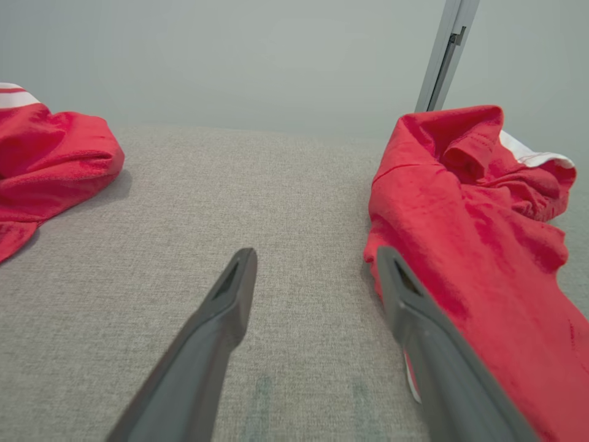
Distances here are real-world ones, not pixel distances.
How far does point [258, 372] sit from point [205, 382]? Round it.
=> 10 centimetres
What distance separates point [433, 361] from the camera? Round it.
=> 6 centimetres
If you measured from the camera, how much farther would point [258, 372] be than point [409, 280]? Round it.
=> 7 centimetres
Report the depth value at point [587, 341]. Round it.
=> 16 centimetres
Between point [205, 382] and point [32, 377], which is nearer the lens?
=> Point [205, 382]
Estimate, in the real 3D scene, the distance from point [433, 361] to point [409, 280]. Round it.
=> 3 centimetres
